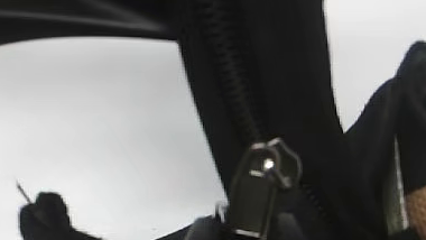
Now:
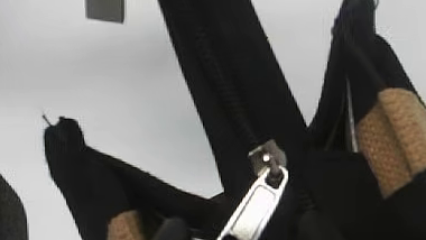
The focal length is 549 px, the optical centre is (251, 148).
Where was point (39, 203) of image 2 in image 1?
[2, 198]
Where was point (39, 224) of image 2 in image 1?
[0, 221]
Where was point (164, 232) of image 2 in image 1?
on the gripper
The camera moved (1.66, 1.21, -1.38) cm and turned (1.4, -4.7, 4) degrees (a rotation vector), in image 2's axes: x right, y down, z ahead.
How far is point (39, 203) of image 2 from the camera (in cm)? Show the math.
In image 1: (2, 198)
Lens distortion: small
Without the rotation = (2, 198) rotated by (-1.4, 4.7, -4) degrees = (58, 225)
Shift in y = 225 − 203 = 22 px
Pixels from centre = 225 − 148 = 77 px
Depth = (focal length × move down − pixels from centre × move ahead) / shift = (549 × 1.21 − 77 × (-1.38)) / 22 = (664.29 − (-106.26)) / 22 = 770.55 / 22 = 35.0 cm
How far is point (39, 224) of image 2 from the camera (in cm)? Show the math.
In image 1: (0, 221)
Lens distortion: small
Without the rotation = (0, 221) rotated by (-1.4, 4.7, -4) degrees = (58, 247)
Shift in y = 247 − 224 = 23 px
Pixels from centre = 247 − 148 = 99 px
Depth = (focal length × move down − pixels from centre × move ahead) / shift = (549 × 1.21 − 99 × (-1.38)) / 23 = (664.29 − (-136.62)) / 23 = 800.91 / 23 = 34.8 cm
